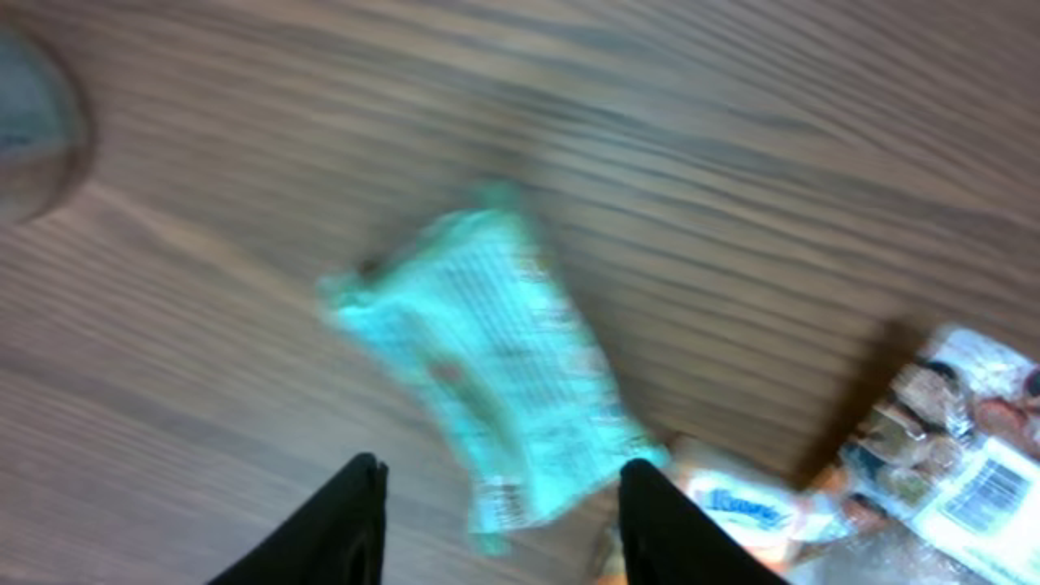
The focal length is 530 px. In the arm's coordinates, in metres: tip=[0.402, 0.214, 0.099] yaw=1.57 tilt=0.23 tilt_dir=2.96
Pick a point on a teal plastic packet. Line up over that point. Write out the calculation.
Teal plastic packet: pixel (463, 317)
Where the gripper would land: (506, 354)
Error right in the image ≈ -0.014 m
Error up in the image ≈ 0.012 m
Image right, in the arm's axes = (cos(yaw), sin(yaw)) = (cos(1.57), sin(1.57)) = (0.001, 1.000)
Image up, in the arm's axes = (-sin(yaw), cos(yaw)) = (-1.000, 0.001)
Move = error right × image right + error up × image up = -0.014 × (0.001, 1.000) + 0.012 × (-1.000, 0.001) = (-0.012, -0.014) m
Target = tip + move = (0.402, 0.214) + (-0.012, -0.014) = (0.390, 0.200) m
Length of the move = √((-0.012)² + (-0.014)²) = 0.018 m
Lined up before the move (within 0.02 m)? 0.018 < 0.02, so yes
